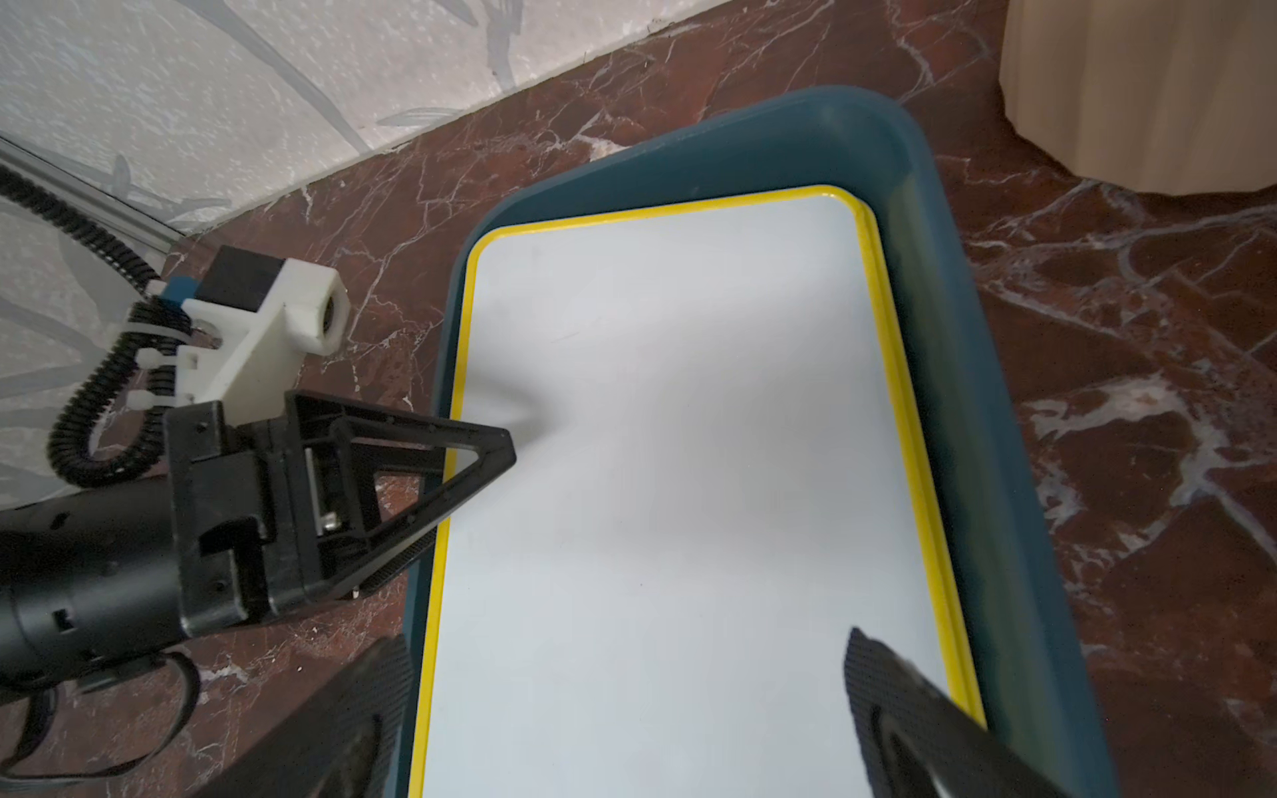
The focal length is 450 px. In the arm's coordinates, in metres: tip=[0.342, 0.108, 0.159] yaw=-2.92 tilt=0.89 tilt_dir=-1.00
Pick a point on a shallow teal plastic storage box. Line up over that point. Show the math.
Shallow teal plastic storage box: at (840, 137)
Where the gripper would land: (728, 620)
Offset right in the picture ≈ 0.074 m
Offset up in the picture ≈ 0.203 m
Picture right, in the arm's axes = (cos(yaw), sin(yaw)) = (cos(-2.92), sin(-2.92)) = (-0.976, -0.220)
Picture up, in the arm's axes = (-sin(yaw), cos(yaw)) = (0.220, -0.976)
Move = offset right * picture right + offset up * picture up = 0.074 * (-0.976, -0.220) + 0.203 * (0.220, -0.976) = (-0.028, -0.214) m
Goal = tip + move = (0.342, 0.108) + (-0.028, -0.214) = (0.314, -0.106) m
Distance to move = sqrt((-0.028)^2 + (-0.214)^2) = 0.216 m
Lined up already (within 0.02 m)? 0.216 >= 0.02, so no
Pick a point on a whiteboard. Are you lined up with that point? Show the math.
Whiteboard: at (707, 522)
Where the gripper would land: (728, 620)
Offset right in the picture ≈ -0.007 m
Offset up in the picture ≈ 0.038 m
Picture right, in the arm's axes = (cos(yaw), sin(yaw)) = (cos(-2.92), sin(-2.92)) = (-0.976, -0.220)
Picture up, in the arm's axes = (-sin(yaw), cos(yaw)) = (0.220, -0.976)
Move = offset right * picture right + offset up * picture up = -0.007 * (-0.976, -0.220) + 0.038 * (0.220, -0.976) = (0.015, -0.036) m
Goal = tip + move = (0.342, 0.108) + (0.015, -0.036) = (0.357, 0.072) m
Distance to move = sqrt(0.015^2 + (-0.036)^2) = 0.039 m
Lined up (within 0.02 m)? 0.039 >= 0.02, so no
